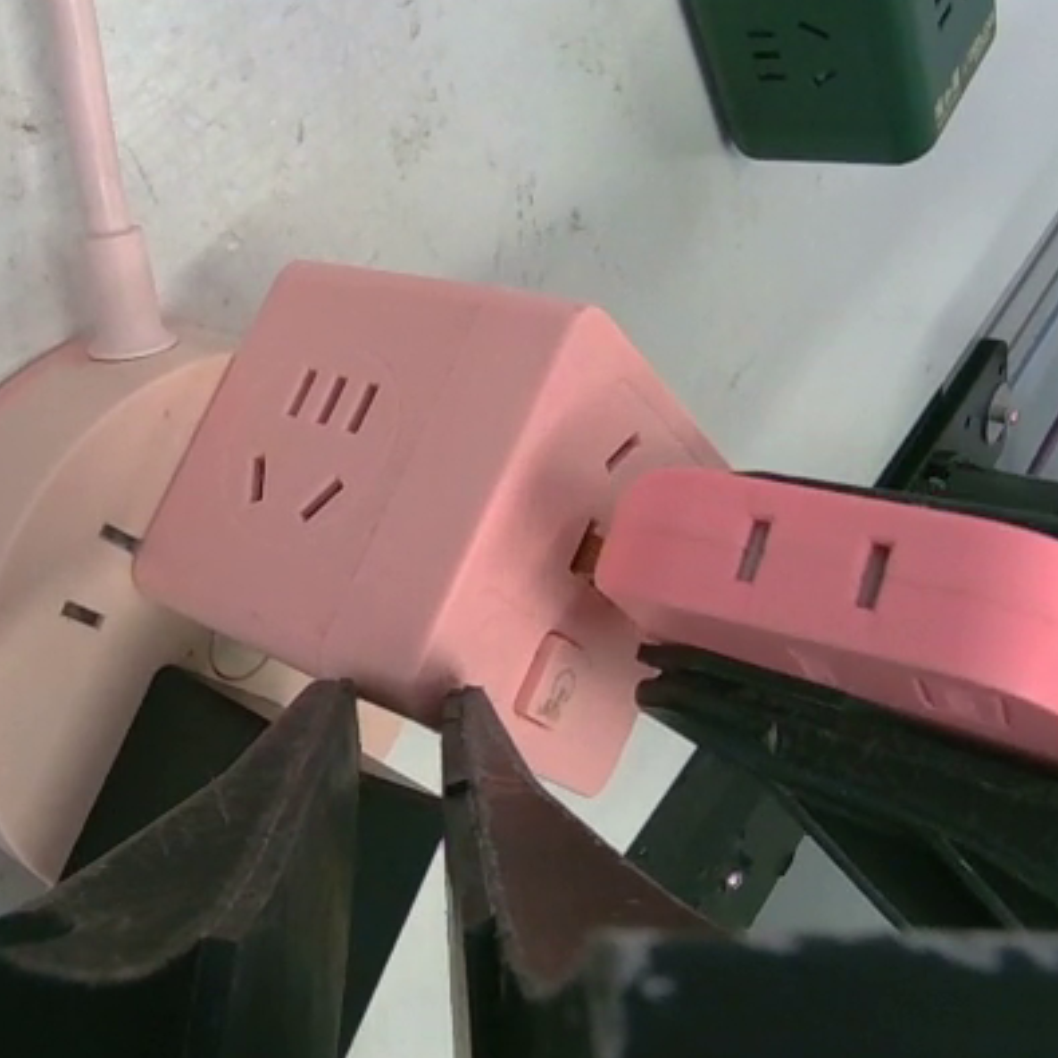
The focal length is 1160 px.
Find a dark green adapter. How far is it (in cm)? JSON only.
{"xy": [837, 4], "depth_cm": 27.0}
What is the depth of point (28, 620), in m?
0.167
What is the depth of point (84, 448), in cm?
16.7
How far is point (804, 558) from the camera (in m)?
0.122
